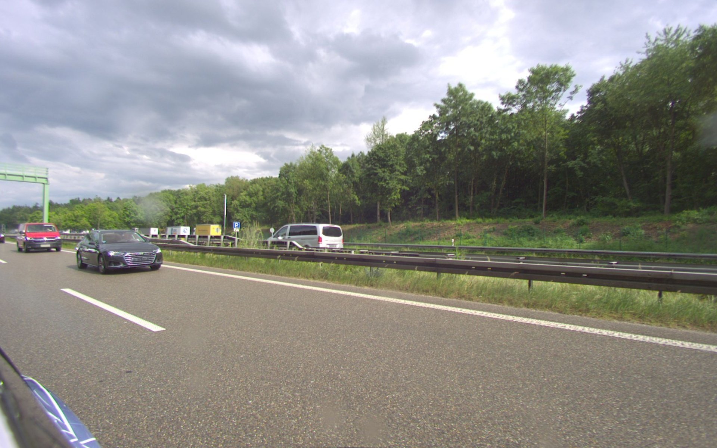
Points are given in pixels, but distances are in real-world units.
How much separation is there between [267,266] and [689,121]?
42.4 meters

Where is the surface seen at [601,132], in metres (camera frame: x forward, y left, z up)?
(41.25, -27.52, 9.72)

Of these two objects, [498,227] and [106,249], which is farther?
[498,227]

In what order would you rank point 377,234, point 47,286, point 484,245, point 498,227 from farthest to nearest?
1. point 498,227
2. point 484,245
3. point 377,234
4. point 47,286

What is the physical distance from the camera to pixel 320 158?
60588 mm

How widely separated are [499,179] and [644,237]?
103ft

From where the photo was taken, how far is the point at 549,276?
6738 millimetres

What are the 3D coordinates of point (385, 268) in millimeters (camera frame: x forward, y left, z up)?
(9273, -809, -1123)

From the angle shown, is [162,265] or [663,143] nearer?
[162,265]

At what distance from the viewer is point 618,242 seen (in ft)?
89.6

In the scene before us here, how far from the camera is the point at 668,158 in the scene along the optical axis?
33.0 meters

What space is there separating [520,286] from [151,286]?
28.7 ft

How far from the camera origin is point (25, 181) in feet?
139

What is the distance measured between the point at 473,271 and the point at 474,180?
144ft

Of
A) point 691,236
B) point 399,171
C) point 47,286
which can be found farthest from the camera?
point 399,171

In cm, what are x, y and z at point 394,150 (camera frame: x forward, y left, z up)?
(4752, -529, 899)

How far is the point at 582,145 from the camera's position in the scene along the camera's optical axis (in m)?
43.0

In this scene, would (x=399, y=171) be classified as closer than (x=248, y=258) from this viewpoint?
No

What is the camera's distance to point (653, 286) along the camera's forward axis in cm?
574

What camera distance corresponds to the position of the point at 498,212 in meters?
51.2

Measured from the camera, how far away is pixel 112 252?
13.0m

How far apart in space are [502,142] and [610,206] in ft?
46.7

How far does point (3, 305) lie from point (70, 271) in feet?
22.6
